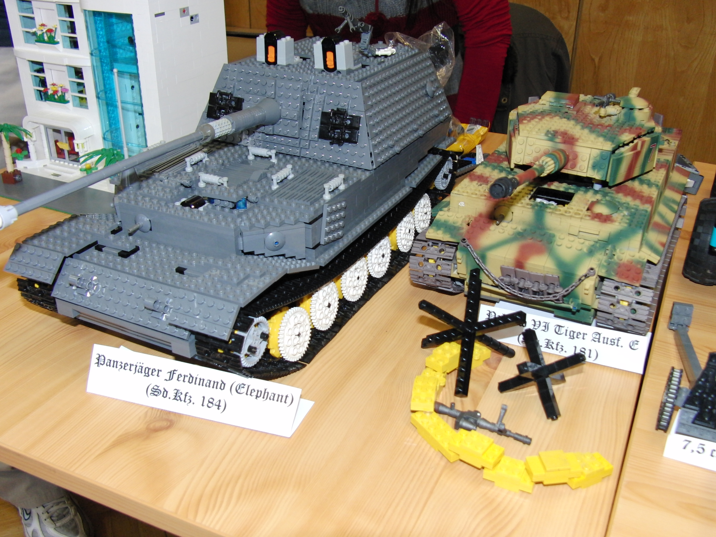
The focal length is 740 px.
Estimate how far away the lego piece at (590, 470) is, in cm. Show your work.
Endpoints: (567, 483), (613, 466)
True size ≈ 3.2 cm
Size in pixels = sqrt((613 - 567)^2 + (483 - 466)^2) = 49 px
Distance = focal length * true size / size in pixels = 740 * 3.2 / 49 = 48.3 cm
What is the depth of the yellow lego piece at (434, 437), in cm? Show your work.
Endpoints: (411, 415), (459, 457)
True size ≈ 4.4 cm
Size in pixels = sqrt((459 - 411)^2 + (457 - 415)^2) = 64 px
Distance = focal length * true size / size in pixels = 740 * 4.4 / 64 = 50.9 cm
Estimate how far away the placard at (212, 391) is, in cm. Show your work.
Endpoints: (89, 366), (305, 415)
True size ≈ 16.4 cm
Size in pixels = sqrt((305 - 89)^2 + (415 - 366)^2) = 221 px
Distance = focal length * true size / size in pixels = 740 * 16.4 / 221 = 54.9 cm
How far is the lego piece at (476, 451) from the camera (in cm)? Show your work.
Endpoints: (452, 437), (499, 461)
True size ≈ 3.5 cm
Size in pixels = sqrt((499 - 452)^2 + (461 - 437)^2) = 53 px
Distance = focal length * true size / size in pixels = 740 * 3.5 / 53 = 48.9 cm
